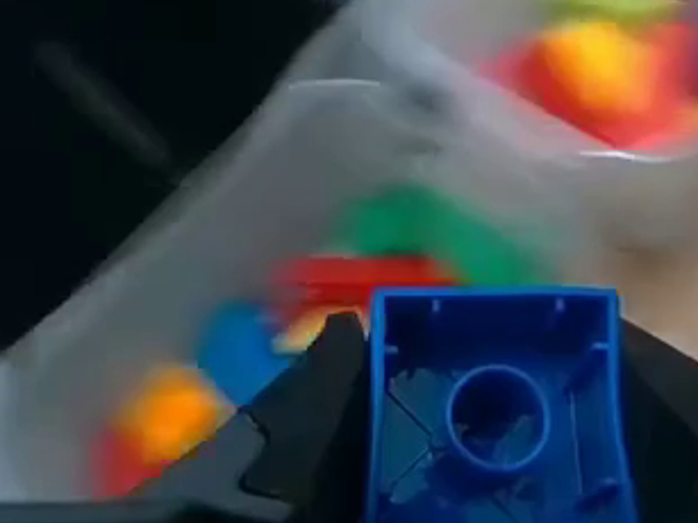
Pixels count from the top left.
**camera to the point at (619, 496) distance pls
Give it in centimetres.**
8.2 cm

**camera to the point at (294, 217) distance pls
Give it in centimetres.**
32.1 cm

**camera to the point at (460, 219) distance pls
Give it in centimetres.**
29.0 cm

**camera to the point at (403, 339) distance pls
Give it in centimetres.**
9.3 cm

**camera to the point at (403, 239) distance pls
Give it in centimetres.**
30.6 cm

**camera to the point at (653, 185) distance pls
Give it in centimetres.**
23.7 cm

